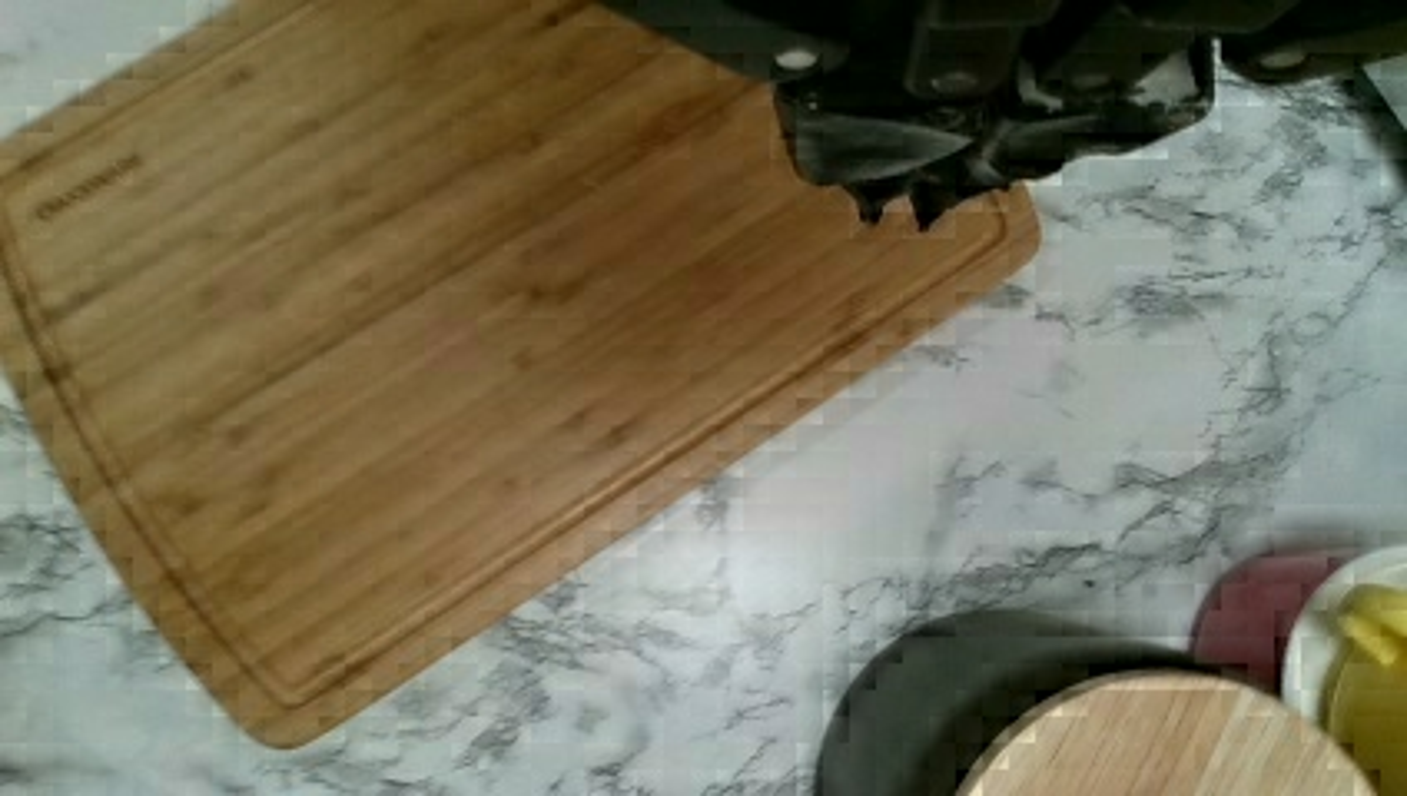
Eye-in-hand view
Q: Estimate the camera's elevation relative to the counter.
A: The lens's height over the counter is 45.3 cm.
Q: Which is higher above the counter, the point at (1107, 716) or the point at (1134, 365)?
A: Of the point at (1107, 716) and the point at (1134, 365), the point at (1107, 716) is higher.
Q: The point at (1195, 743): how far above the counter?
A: Measured up from the counter, the point at (1195, 743) is at 16.0 cm.
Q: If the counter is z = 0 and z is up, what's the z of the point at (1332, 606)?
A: The point at (1332, 606) is 9.5 cm above the counter.
